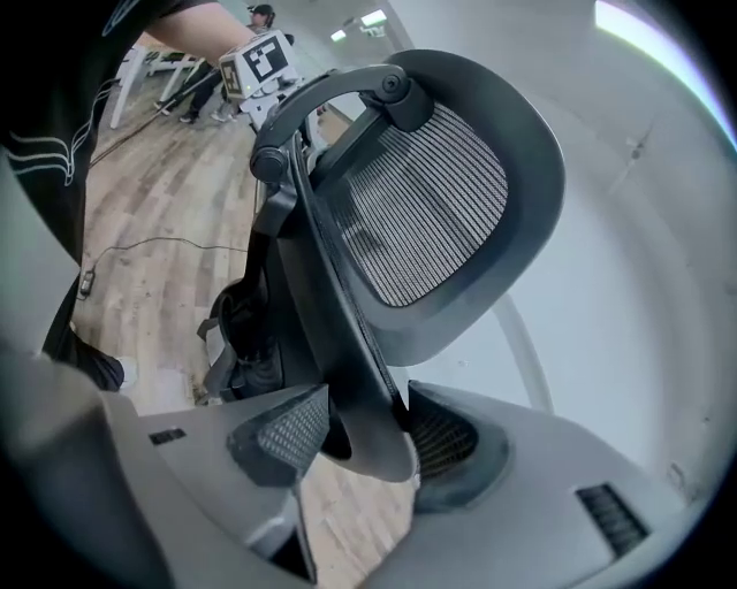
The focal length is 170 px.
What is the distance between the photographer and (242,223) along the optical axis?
1241 mm

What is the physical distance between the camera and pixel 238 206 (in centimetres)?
127.7

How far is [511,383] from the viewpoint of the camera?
1.09 meters

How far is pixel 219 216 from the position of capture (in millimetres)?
1090

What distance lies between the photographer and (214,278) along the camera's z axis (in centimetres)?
90.5

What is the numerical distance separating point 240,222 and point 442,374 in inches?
87.71

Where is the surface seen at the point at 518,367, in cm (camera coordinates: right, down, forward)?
(120.8, 58.7, 108.1)

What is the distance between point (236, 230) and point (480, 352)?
2.25 m

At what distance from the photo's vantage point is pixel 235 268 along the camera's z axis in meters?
1.04

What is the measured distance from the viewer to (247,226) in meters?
1.27

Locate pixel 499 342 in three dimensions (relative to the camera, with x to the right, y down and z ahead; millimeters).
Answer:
(1070, 390, 1204)

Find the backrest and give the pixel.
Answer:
(426, 196)

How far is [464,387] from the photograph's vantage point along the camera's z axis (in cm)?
129.8
